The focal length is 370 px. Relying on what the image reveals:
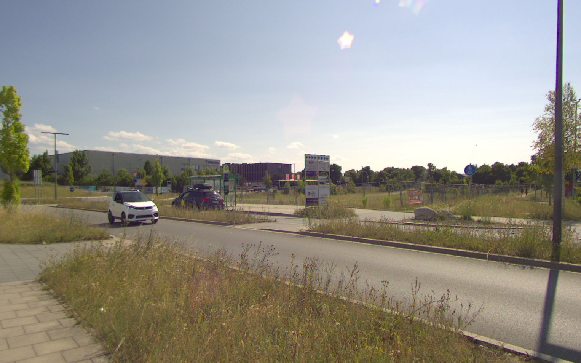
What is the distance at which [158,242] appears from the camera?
8161mm

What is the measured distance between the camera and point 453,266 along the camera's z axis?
7.36 meters

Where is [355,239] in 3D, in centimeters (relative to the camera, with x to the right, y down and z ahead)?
(181, 156, 1053)

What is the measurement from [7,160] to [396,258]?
17.4m

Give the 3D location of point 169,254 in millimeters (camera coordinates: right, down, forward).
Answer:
(-2514, 1466, 7632)

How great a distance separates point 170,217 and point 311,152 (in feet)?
29.4

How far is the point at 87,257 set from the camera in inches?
276

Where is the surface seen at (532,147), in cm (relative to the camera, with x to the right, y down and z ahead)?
(1330, -180, 2164)

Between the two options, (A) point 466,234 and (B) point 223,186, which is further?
(B) point 223,186

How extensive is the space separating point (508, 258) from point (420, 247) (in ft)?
6.16

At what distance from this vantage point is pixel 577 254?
7406 mm

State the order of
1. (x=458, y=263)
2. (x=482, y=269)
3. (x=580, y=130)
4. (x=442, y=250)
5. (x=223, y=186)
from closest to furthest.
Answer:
(x=482, y=269)
(x=458, y=263)
(x=442, y=250)
(x=580, y=130)
(x=223, y=186)

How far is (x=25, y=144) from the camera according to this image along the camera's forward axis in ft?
55.4

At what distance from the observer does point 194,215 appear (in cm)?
1739

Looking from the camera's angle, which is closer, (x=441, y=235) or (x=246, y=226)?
(x=441, y=235)

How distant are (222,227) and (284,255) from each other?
5711 millimetres

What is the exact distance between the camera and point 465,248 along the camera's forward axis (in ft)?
28.0

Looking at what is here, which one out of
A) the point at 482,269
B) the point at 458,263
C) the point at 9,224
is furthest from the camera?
the point at 9,224

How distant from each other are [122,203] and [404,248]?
12.6 metres

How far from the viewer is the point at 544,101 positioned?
70.4 ft

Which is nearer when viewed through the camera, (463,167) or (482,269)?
(482,269)

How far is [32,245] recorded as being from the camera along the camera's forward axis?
9.50 m

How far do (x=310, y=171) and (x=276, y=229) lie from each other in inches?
385
